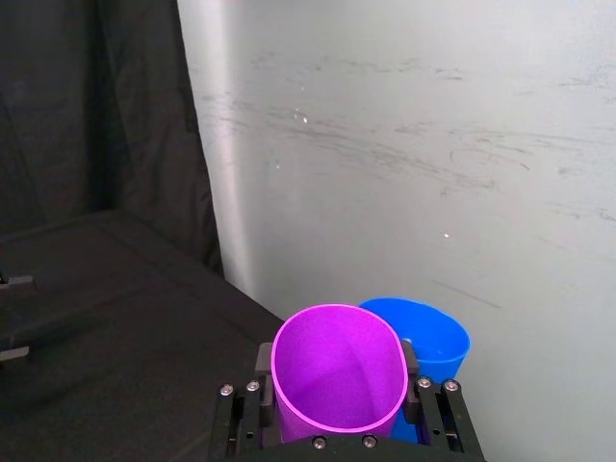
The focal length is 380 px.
range to the point at (319, 86) (inches): 27
the point at (481, 161) distance from viewpoint (inches): 21
depth to the point at (351, 66) (inches): 25
nearer of the purple cup near (337, 372) and the point at (463, 76): purple cup near (337, 372)
estimated depth of the point at (519, 284) (inches): 21
